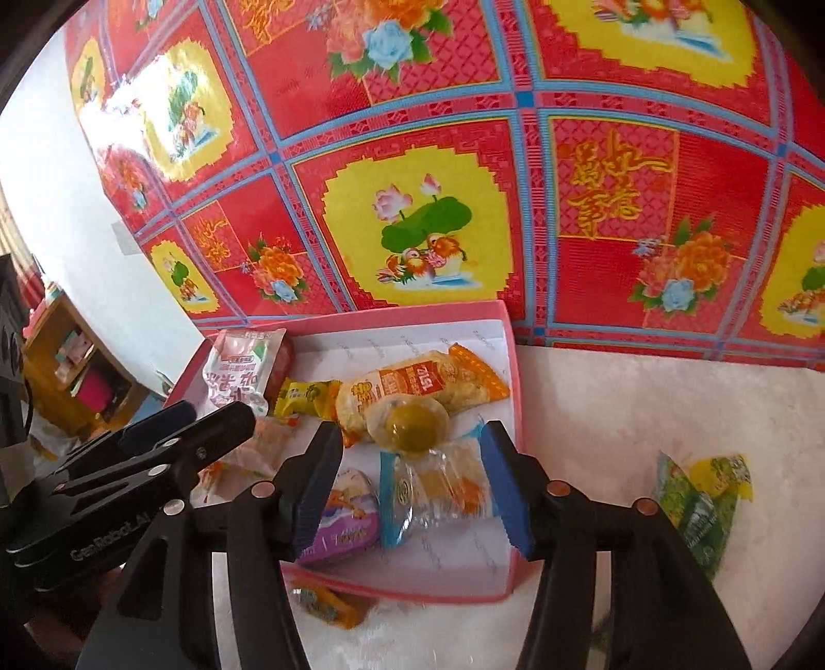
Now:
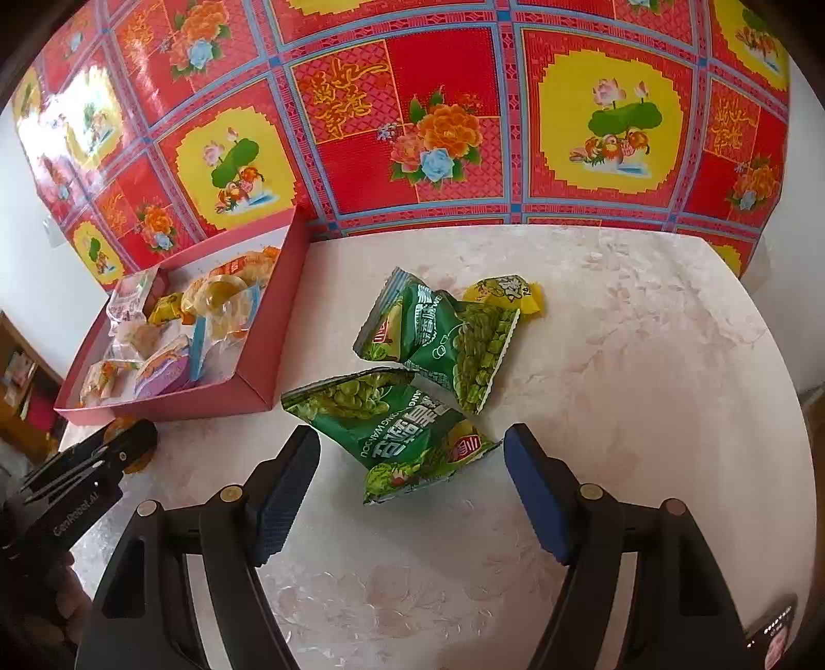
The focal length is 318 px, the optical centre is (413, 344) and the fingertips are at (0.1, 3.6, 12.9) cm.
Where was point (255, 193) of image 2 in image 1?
[447, 271]
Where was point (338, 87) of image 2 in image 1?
[609, 172]
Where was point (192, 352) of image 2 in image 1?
[381, 508]
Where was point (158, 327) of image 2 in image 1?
[289, 423]
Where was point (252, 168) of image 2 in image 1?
[452, 239]
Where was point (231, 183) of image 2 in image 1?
[412, 250]
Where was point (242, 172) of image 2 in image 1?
[433, 241]
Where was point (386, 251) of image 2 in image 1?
[608, 377]
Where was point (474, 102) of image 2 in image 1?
[733, 239]
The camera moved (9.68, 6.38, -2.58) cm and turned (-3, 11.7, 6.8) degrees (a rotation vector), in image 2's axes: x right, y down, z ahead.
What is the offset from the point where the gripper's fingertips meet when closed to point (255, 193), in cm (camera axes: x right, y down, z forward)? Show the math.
In image 1: (447, 271)
Lens distortion: too large to triangulate
Estimated depth ≈ 19.8 cm
Right of the camera ≈ -11.9 cm
Down from the camera ≈ -11.4 cm
Offset = (right, down, depth) - fingertips = (-11.9, -11.4, 19.8) - (0.1, 3.6, 12.9) = (-12.0, -15.0, 6.9) cm
If I closed now, would that point be between the fingertips? no
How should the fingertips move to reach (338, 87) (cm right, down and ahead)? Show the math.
In image 1: (609, 172)
Lens distortion: too large to triangulate
Estimated depth ≈ 13.7 cm
Right of the camera ≈ -4.4 cm
Down from the camera ≈ -15.1 cm
Offset = (right, down, depth) - fingertips = (-4.4, -15.1, 13.7) - (0.1, 3.6, 12.9) = (-4.5, -18.7, 0.8) cm
If I closed now, would that point be between the fingertips? no
